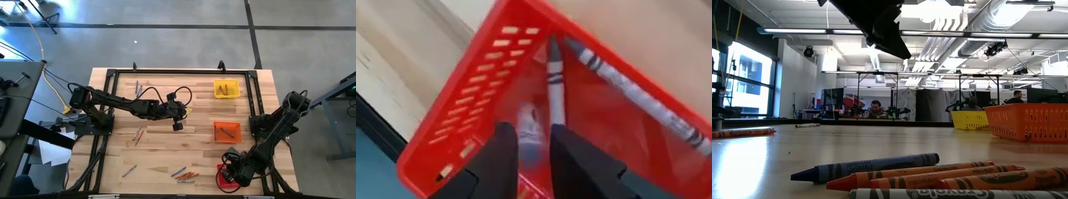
Question: From the fingertips, how far forward (along the gripper axis) is the red tray seen at (477, 106)?
Options: 7.8 centimeters | 14.6 centimeters | 2.2 centimeters | 4.1 centimeters
Answer: 7.8 centimeters

Question: State whether the red tray seen at (477, 106) appears left or right of the gripper.
Options: right | left
Answer: left

